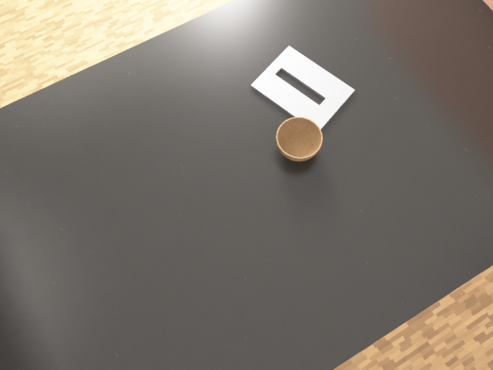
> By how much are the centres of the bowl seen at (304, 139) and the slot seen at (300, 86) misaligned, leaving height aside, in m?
0.168
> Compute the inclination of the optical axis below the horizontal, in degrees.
70
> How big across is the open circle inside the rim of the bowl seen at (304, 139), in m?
0.102
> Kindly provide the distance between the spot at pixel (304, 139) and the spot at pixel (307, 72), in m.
0.190
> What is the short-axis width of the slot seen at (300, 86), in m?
0.028
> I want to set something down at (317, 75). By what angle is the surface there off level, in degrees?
0
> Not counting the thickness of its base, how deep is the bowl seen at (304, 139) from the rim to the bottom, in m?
0.047
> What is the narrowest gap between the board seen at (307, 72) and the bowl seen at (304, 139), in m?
0.016
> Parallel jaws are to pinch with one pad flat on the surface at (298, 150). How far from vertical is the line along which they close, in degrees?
0
